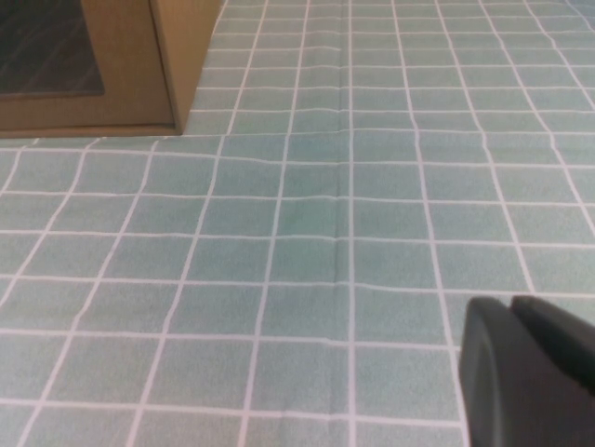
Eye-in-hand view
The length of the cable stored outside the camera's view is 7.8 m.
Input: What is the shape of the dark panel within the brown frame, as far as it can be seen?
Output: The visible part of the dark panel has straight edges and a corner, suggesting a rectangular shape.
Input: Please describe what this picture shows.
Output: The picture shows a pale green, cloth-like surface with a light grid pattern, a brown-framed object with a dark panel at the upper left, and a dark gripper part at the lower right.
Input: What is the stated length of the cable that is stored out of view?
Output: 7.8 m
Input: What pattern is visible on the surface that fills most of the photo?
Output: The surface bears a grid of pale intersecting lines.
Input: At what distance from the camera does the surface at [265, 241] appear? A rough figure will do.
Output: Around 330 mm
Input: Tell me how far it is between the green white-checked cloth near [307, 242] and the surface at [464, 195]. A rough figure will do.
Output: Around 106 mm
